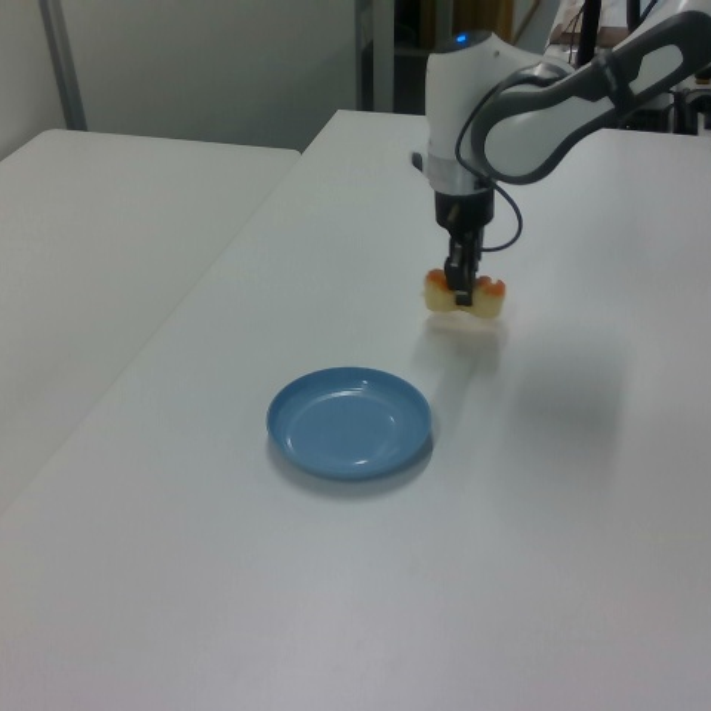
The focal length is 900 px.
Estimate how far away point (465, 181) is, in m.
1.09
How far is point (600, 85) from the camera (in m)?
0.90
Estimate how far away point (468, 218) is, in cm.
113.0
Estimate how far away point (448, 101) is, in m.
1.04
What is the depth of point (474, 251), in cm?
117.2
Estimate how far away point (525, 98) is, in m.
0.94
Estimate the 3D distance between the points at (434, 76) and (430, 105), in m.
0.04
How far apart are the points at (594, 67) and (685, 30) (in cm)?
8.6
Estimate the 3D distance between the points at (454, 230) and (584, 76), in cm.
28.2
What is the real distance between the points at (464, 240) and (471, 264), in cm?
4.7
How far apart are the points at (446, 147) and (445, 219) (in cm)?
10.2
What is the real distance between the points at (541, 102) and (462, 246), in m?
0.25
